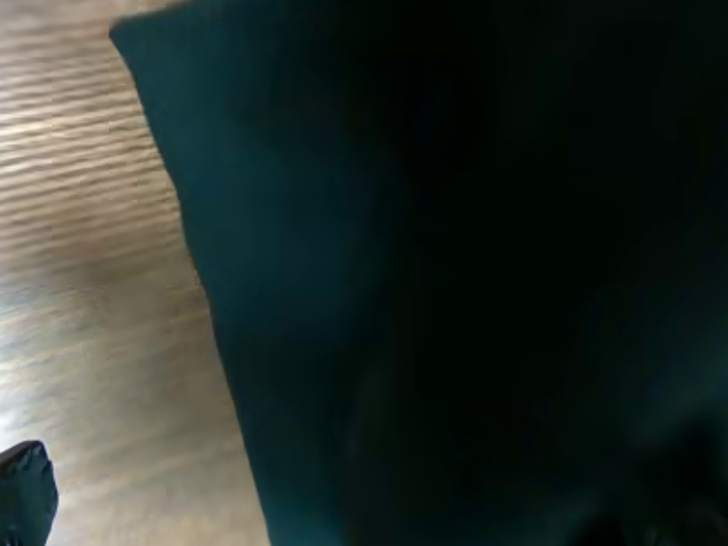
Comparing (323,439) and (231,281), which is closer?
(231,281)

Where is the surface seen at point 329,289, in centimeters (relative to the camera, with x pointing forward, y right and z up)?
(13.4, -0.8, -0.4)

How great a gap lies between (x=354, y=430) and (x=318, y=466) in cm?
1.5

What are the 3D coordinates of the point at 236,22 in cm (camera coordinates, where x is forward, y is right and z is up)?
(10.5, -2.4, 4.6)

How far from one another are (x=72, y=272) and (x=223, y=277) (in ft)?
0.10

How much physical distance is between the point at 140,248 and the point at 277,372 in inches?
1.77

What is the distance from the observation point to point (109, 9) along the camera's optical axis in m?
0.10

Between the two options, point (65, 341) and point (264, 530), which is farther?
point (264, 530)

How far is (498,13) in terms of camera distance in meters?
0.12

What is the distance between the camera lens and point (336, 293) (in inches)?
5.30

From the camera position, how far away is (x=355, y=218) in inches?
5.05

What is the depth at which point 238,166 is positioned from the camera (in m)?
0.12

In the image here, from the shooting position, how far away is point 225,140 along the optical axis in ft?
0.37

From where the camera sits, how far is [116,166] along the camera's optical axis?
0.11 m

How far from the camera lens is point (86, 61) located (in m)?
0.10

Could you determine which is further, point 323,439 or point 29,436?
point 323,439

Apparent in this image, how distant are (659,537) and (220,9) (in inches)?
4.38

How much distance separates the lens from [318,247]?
129mm

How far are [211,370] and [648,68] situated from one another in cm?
11.9

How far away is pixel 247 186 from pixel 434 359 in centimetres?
6.1

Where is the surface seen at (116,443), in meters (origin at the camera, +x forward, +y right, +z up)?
(0.129, -0.056, -0.039)
